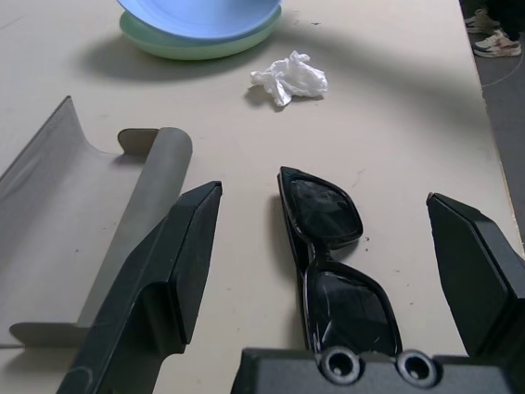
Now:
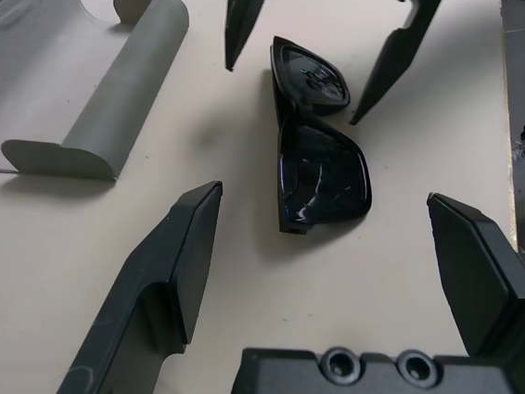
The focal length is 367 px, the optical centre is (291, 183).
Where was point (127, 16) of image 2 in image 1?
[132, 149]
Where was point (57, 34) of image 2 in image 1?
[62, 177]
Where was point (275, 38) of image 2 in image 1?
[282, 168]
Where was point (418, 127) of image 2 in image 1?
[433, 249]
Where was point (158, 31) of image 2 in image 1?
[165, 171]
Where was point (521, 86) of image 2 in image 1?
[499, 138]
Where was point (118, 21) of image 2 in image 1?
[122, 152]
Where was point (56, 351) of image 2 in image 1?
out of view
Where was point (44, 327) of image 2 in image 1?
out of view
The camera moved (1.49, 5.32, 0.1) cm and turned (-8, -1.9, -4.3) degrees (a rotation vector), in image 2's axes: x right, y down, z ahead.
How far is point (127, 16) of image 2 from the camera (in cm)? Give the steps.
Match in image 1: (132, 149)
Lens distortion: small
Corrected for the turn = (132, 149) rotated by (8, 1.9, 4.3) degrees = (147, 86)
Shift in y = 86 - 16 = 70 px
Pixels from centre = 86 - 183 = -97 px
Depth = (focal length * move down - pixels from centre * move ahead) / shift = (367 * 5.32 - (-97) * 0.1) / 70 = (1952.44 - (-9.7)) / 70 = 1962.14 / 70 = 28.0 cm
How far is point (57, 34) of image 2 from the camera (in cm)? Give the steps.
Match in image 1: (62, 177)
Lens distortion: small
Corrected for the turn = (62, 177) rotated by (8, 1.9, 4.3) degrees = (78, 109)
Shift in y = 109 - 34 = 75 px
Pixels from centre = 109 - 183 = -74 px
Depth = (focal length * move down - pixels from centre * move ahead) / shift = (367 * 5.32 - (-74) * 0.1) / 75 = (1952.44 - (-7.4)) / 75 = 1959.84 / 75 = 26.1 cm
